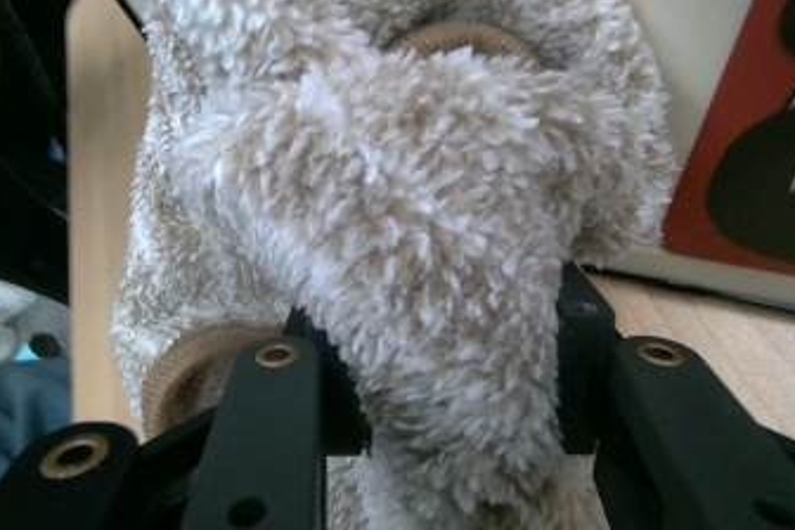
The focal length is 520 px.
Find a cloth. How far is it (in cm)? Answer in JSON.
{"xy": [405, 199], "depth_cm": 7.4}
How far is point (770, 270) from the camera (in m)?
0.132
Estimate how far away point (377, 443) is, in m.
0.079
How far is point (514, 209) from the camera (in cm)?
7.6
